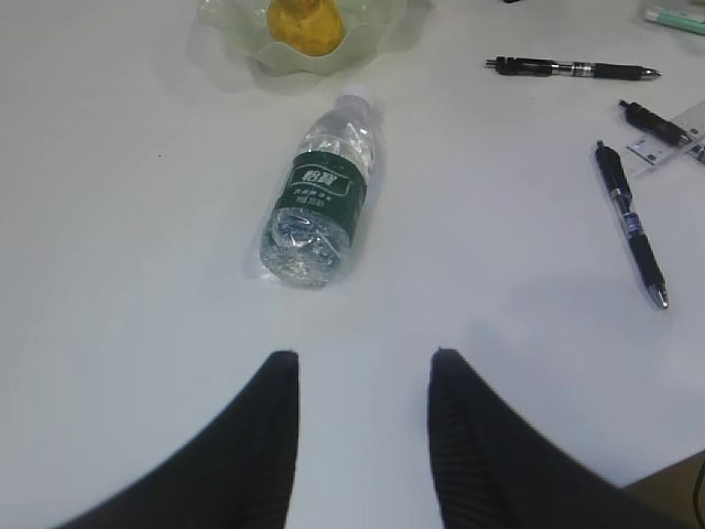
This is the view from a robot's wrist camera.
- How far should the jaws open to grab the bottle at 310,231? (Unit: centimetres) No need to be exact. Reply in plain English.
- Just about 6 centimetres.
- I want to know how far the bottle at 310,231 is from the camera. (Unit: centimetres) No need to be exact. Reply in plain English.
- Its depth is about 36 centimetres.
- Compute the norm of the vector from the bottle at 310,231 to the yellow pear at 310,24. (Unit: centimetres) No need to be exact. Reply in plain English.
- ~24 centimetres
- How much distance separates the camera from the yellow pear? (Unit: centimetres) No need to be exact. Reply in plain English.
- The camera is 50 centimetres from the yellow pear.
